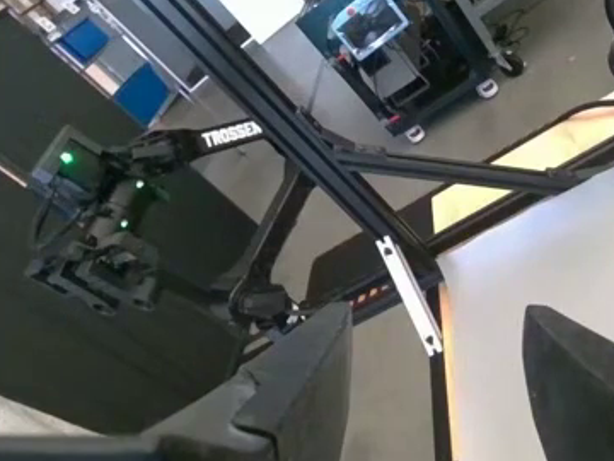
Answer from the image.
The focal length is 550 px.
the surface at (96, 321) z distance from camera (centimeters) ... 231.6
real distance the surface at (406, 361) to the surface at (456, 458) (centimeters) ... 18.1
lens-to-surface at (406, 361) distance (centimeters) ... 69.8
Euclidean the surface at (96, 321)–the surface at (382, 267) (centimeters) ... 181.1
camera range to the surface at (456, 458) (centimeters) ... 52.6
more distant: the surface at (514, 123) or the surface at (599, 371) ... surface at (514, 123)
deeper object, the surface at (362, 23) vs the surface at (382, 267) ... surface at (362, 23)
